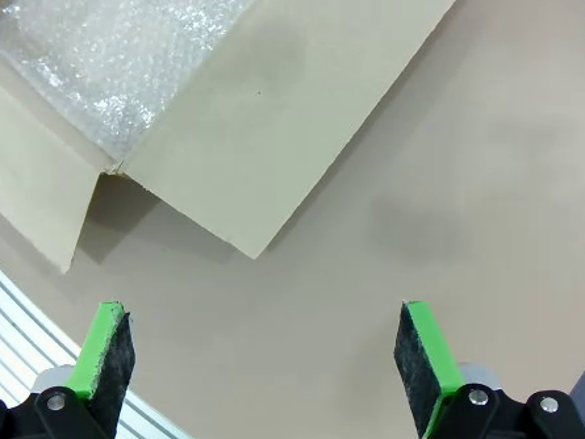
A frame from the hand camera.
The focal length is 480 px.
<question>Need depth of the spot at pixel (535, 373) from the camera.
(A) 405 mm
(B) 256 mm</question>
<answer>A</answer>
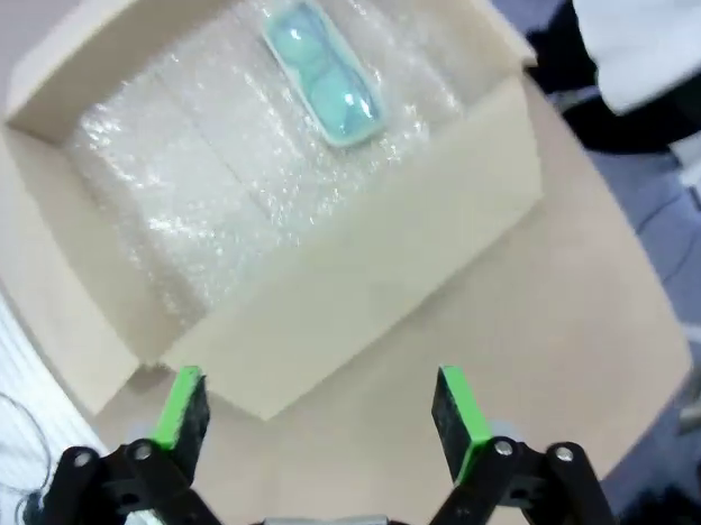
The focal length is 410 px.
<question>Need depth of the spot at pixel (127, 357) from the camera.
(A) 156 mm
(B) 248 mm
(C) 99 mm</question>
<answer>B</answer>
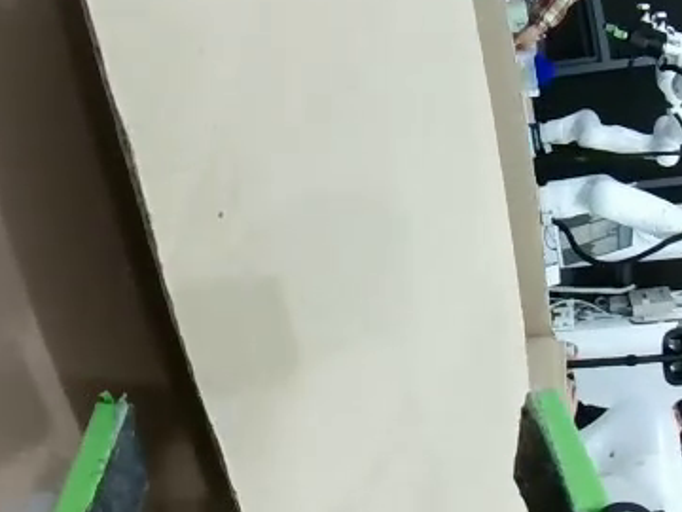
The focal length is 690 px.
<question>Need depth of the spot at pixel (578, 145) from the camera.
(A) 4089 mm
(B) 2642 mm
(C) 1102 mm
(D) 1707 mm</question>
<answer>B</answer>
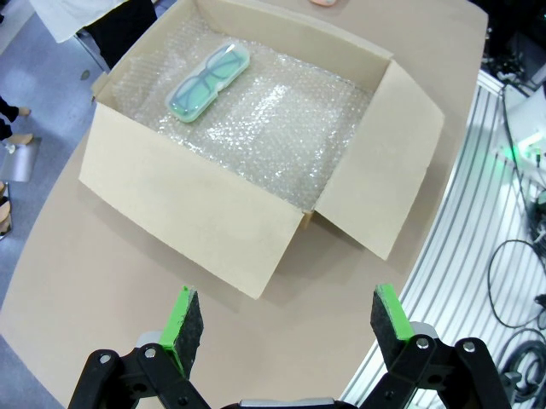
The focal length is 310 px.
<question>Need depth of the spot at pixel (168, 184) from the camera.
(A) 218 mm
(B) 378 mm</question>
<answer>B</answer>
